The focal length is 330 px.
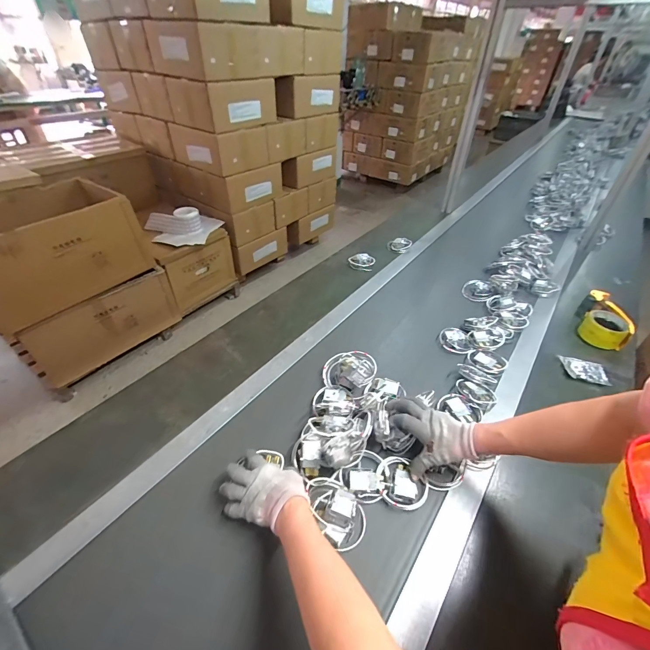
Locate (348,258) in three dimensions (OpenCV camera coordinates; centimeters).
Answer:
(8.0, -22.2, 109.7)

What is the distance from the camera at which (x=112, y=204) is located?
133.5cm

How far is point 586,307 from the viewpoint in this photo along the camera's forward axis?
34.60 inches

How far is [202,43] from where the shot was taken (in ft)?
4.742

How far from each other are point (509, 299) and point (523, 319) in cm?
8.3

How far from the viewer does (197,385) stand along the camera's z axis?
71.0 cm

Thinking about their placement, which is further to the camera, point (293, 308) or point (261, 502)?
point (293, 308)

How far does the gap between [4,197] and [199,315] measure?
96.4 cm

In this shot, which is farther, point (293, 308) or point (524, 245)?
point (524, 245)

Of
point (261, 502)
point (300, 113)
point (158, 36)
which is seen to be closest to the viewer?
point (261, 502)

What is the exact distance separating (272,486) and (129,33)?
7.826ft

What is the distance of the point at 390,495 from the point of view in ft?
1.703

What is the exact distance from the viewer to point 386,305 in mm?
927

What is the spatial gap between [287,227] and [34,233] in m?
1.458

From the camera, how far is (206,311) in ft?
6.584

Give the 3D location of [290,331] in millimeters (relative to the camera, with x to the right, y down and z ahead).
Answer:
(-88, 17, 843)

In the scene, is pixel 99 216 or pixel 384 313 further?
pixel 99 216

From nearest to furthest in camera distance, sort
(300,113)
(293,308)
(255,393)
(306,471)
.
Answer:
(306,471) < (255,393) < (293,308) < (300,113)

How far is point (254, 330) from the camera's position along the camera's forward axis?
0.821 metres

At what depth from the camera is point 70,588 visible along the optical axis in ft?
1.335

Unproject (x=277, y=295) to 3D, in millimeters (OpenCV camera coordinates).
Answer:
(-133, -83, 917)

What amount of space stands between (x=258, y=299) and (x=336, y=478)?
1891 millimetres

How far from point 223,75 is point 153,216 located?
794 millimetres
